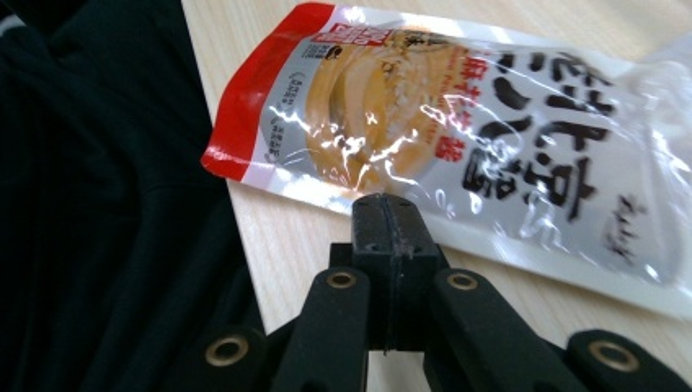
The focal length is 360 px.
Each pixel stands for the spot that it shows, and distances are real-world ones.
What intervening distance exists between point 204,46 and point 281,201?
100 millimetres

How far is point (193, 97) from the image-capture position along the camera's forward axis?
0.235 metres

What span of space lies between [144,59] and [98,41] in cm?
4.0

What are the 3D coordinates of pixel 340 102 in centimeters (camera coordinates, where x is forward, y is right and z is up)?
(12.1, -0.2, 3.2)

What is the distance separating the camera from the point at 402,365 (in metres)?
0.097

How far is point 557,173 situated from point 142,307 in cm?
19.9

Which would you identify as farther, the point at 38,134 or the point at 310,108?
the point at 38,134

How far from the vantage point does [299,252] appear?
126 mm

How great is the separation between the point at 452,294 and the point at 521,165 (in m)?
0.062

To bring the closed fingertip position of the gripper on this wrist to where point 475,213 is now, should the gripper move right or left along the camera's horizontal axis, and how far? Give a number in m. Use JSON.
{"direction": "right", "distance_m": 0.031}

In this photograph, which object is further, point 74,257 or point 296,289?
point 74,257

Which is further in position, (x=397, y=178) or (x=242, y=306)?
(x=242, y=306)

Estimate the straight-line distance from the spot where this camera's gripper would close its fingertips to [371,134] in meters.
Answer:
0.027

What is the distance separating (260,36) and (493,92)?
0.383ft

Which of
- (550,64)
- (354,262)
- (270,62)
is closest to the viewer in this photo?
(354,262)

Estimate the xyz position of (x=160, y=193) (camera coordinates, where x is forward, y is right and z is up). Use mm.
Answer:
(205, -107, 1)

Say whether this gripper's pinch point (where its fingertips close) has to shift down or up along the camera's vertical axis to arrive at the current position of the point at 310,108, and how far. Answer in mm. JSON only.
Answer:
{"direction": "up", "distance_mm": 37}

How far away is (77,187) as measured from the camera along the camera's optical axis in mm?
201

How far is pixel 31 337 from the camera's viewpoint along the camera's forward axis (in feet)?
0.545

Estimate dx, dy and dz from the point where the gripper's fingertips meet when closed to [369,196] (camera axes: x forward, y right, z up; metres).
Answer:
(0.002, -0.001, 0.006)

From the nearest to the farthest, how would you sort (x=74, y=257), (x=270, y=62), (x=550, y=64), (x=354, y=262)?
(x=354, y=262), (x=550, y=64), (x=270, y=62), (x=74, y=257)

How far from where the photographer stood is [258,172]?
0.425ft

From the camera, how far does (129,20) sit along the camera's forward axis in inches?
9.95

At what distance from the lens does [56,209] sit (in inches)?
7.65

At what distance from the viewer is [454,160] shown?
4.38 inches

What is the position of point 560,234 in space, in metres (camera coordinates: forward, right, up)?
(0.104, 0.063, -0.011)

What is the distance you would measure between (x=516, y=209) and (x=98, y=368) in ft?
0.659
